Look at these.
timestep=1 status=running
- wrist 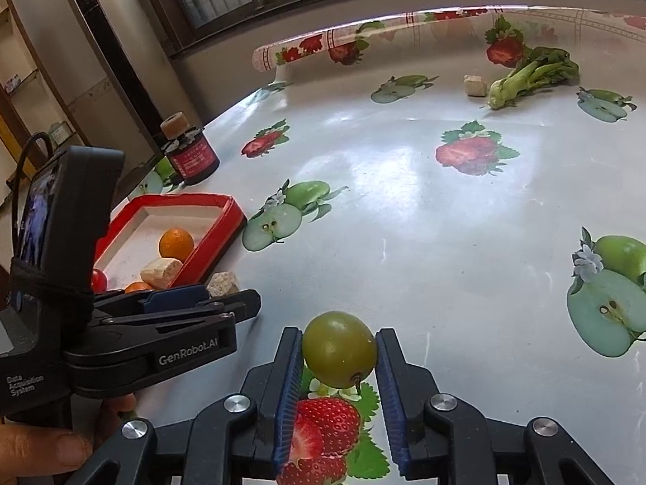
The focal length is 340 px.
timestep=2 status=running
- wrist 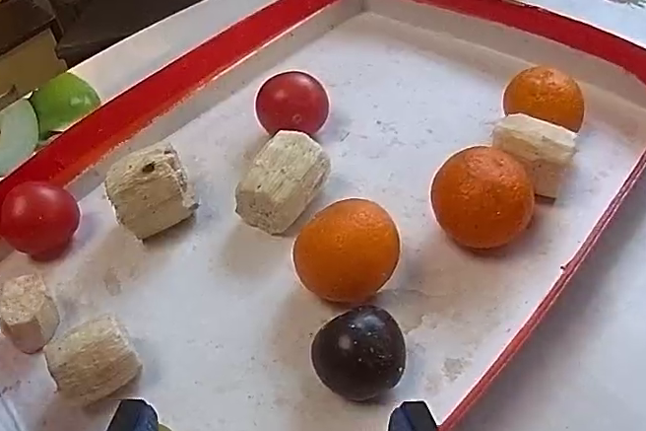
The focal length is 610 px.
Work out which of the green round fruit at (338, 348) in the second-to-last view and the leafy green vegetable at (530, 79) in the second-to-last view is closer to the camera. the green round fruit
